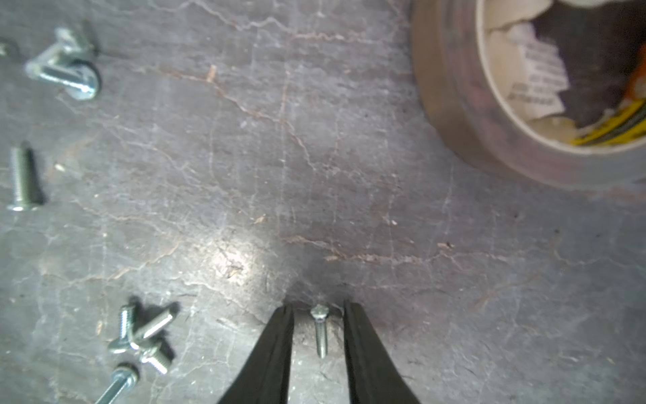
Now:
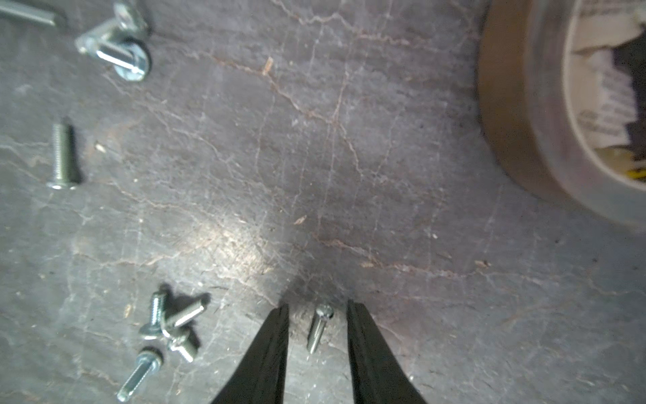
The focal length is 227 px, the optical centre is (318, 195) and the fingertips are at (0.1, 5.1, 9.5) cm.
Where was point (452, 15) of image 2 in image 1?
[380, 7]
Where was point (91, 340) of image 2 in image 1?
[65, 361]
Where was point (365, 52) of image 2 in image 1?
[303, 50]
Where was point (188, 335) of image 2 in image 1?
[160, 346]
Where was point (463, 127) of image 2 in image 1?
[406, 112]
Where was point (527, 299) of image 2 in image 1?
[495, 277]
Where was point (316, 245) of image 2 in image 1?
[278, 243]
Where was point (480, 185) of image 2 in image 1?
[431, 167]
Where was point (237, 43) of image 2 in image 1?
[180, 54]
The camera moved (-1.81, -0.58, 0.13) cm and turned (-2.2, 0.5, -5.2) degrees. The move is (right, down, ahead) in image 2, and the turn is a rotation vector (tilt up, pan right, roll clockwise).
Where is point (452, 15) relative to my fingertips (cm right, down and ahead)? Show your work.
In image 1: (380, 7)
Lens distortion: small
With the camera's turn undone = (380, 7) rotated by (2.2, -0.5, 5.2) degrees = (398, -1)
Parallax in x = 398 - 452 = -54 px
Pixels from centre = 398 - 318 = 80 px
Depth = (focal length * move right - pixels from centre * move ahead) / parallax = (227 * (-1.81) - 80 * 0.13) / (-54) = (-410.87 - 10.4) / (-54) = -421.27 / (-54) = 7.8 cm
Right of the camera: about 4.6 cm
Down from the camera: about -5.8 cm
From the fingertips = (right, down, depth) - fingertips = (4.6, -5.8, 7.8) - (0.1, 5.1, 9.5) = (4.5, -10.9, -1.7) cm
If I closed now, would that point be between the fingertips? no
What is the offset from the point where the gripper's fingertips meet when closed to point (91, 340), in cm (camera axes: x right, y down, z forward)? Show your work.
In image 1: (65, 361)
Lens distortion: small
With the camera's turn undone = (65, 361) rotated by (2.2, -0.5, 5.2) degrees = (53, 327)
Parallax in x = 53 - 91 = -38 px
Pixels from centre = 53 - 318 = -265 px
Depth = (focal length * move right - pixels from centre * move ahead) / parallax = (227 * (-1.81) - (-265) * 0.13) / (-38) = (-410.87 - (-34.45)) / (-38) = -376.42 / (-38) = 9.9 cm
Right of the camera: about -9.9 cm
Down from the camera: about 5.9 cm
From the fingertips = (right, down, depth) - fingertips = (-9.9, 5.9, 9.9) - (0.1, 5.1, 9.5) = (-10.0, 0.8, 0.4) cm
If I closed now, would that point be between the fingertips? no
